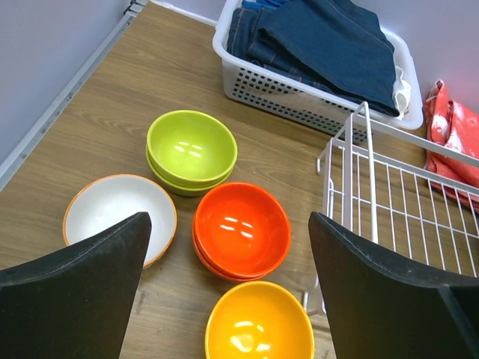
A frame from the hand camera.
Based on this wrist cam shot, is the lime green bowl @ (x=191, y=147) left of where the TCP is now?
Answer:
Yep.
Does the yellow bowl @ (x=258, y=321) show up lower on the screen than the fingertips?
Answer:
Yep.
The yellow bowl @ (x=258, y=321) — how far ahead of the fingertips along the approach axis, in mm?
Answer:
About 7 millimeters.
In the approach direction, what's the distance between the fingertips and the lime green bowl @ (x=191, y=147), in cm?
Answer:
Approximately 20.8 centimeters.
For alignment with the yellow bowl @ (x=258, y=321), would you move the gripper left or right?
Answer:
Should be right.
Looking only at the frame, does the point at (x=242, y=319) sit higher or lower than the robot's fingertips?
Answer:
The point at (x=242, y=319) is lower in the frame.
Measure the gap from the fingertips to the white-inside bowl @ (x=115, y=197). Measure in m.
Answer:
It's 0.229 meters.
